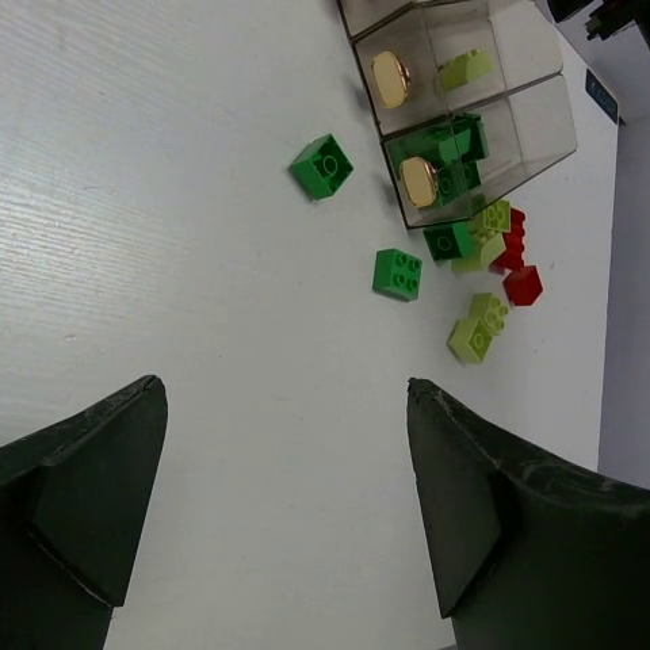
The true width of the green lego at 321,168 is 39 millimeters.
From the lens, the green lego at 321,168 is about 373 millimeters away.
Along the camera's viewing axis, the square green brick at 451,243 is 463 millimeters out.
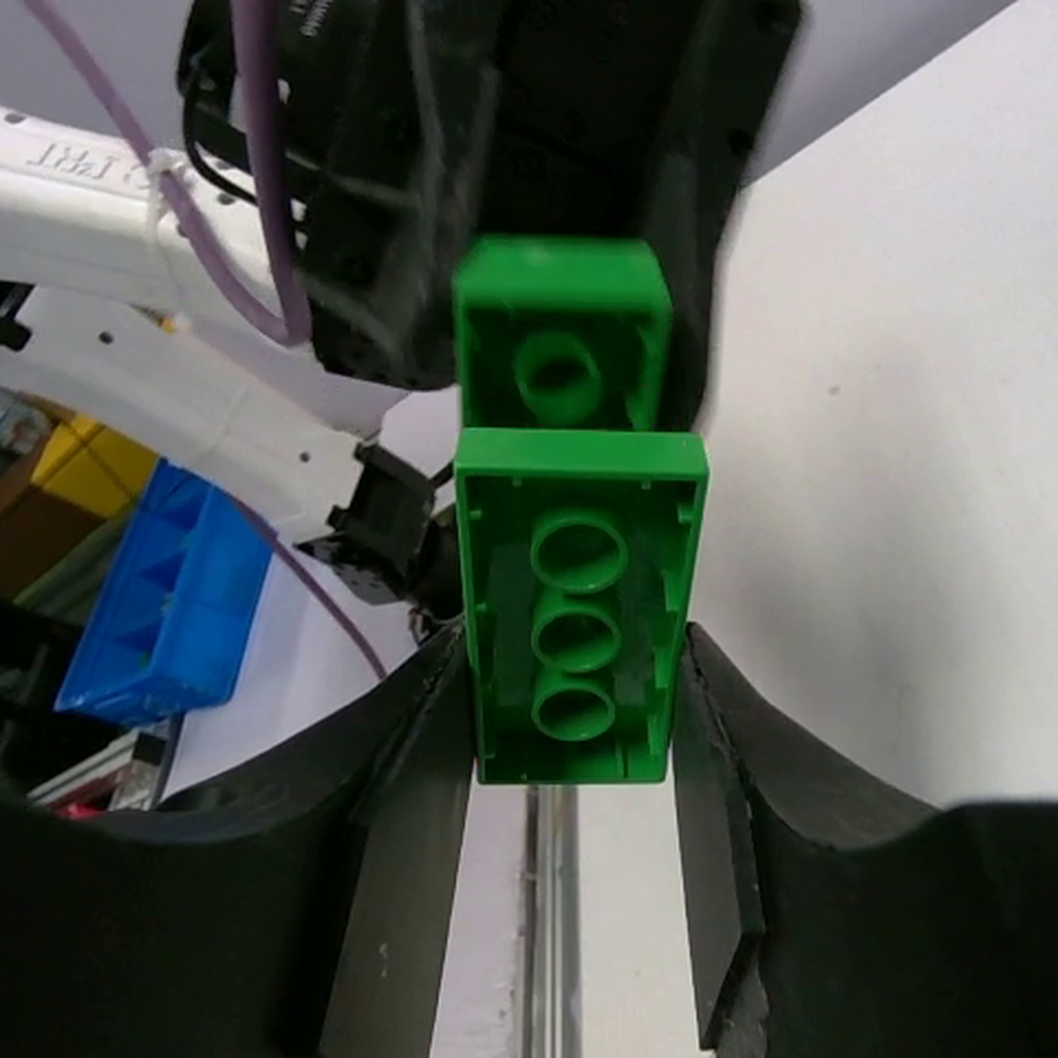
The true width of the green brick at 578,519 is 31 millimeters.
From the lens, the green brick at 578,519 is about 111 millimeters away.
